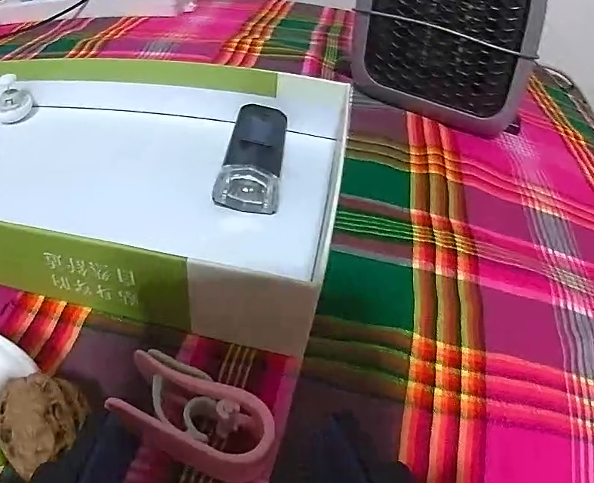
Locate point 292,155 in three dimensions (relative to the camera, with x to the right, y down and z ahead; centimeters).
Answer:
(-0.2, -4.4, 23.4)

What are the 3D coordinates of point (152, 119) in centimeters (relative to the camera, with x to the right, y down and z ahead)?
(-8.0, -7.1, 25.0)

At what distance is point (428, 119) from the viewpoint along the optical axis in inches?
11.43

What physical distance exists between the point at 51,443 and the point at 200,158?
159 millimetres

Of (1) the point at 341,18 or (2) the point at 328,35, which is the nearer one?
(2) the point at 328,35

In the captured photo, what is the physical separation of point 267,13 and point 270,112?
29.4 centimetres

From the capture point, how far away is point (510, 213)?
0.23 m

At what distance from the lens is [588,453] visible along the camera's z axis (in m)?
0.13

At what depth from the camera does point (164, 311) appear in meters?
0.14

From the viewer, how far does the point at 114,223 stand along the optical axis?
0.18 metres

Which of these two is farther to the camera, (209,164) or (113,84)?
(113,84)

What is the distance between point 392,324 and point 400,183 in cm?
9.4

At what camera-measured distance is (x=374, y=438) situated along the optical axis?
13.1 cm

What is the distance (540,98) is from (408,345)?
36.1 centimetres

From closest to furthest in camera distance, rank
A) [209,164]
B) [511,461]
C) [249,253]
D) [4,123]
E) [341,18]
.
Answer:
1. [511,461]
2. [249,253]
3. [209,164]
4. [4,123]
5. [341,18]

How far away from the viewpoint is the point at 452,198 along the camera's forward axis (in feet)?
0.76

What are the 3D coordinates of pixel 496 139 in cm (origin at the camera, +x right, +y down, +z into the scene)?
(13.7, -7.1, 29.2)

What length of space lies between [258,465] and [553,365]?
125 mm

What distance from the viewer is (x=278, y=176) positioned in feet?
0.63

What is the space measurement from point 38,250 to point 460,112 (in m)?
0.25

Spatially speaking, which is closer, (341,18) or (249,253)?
(249,253)

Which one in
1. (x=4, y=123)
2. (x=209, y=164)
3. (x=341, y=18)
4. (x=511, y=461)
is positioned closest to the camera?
(x=511, y=461)

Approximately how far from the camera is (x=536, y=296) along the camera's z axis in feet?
0.61
